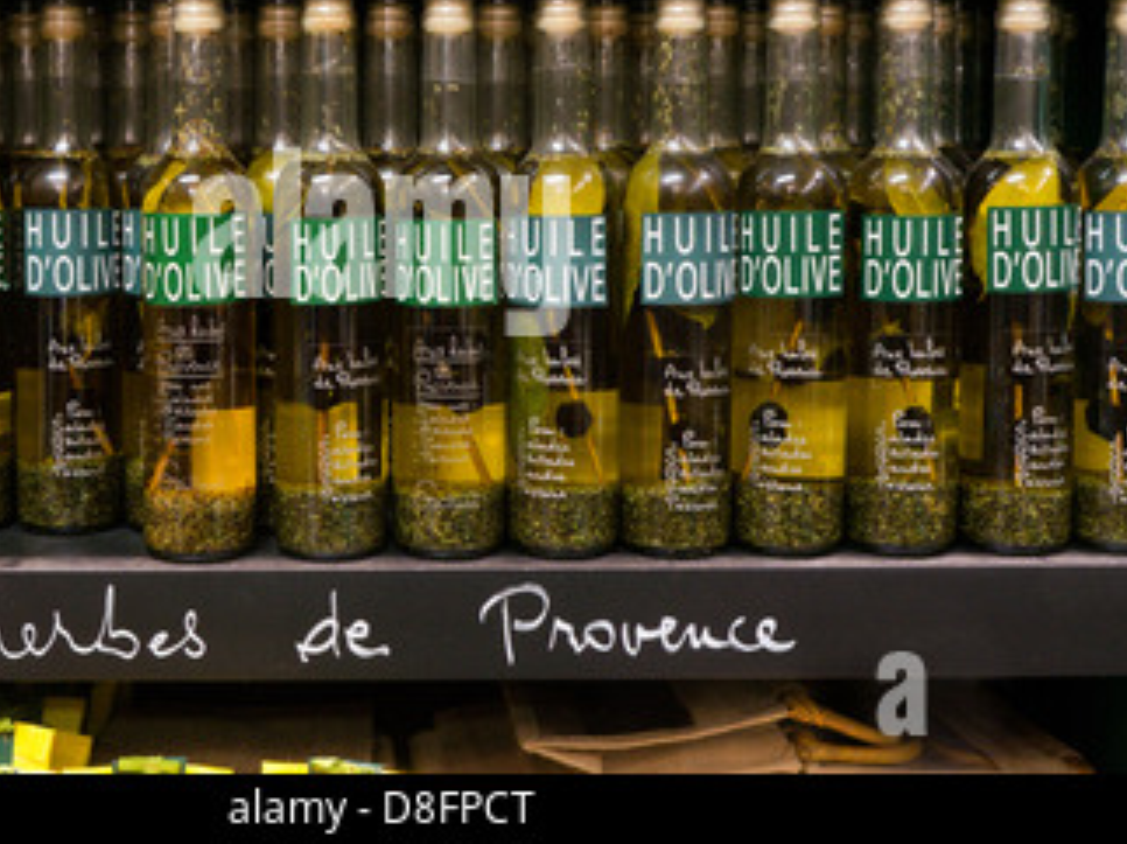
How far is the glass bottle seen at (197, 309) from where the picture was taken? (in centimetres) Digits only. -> 102.7
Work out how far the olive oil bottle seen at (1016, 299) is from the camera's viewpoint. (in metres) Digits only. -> 1.038
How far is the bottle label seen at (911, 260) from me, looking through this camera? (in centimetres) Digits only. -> 103.2
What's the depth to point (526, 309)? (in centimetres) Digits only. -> 103.9
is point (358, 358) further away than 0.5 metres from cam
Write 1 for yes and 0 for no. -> 1
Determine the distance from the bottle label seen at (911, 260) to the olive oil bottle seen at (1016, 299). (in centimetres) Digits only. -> 5.5
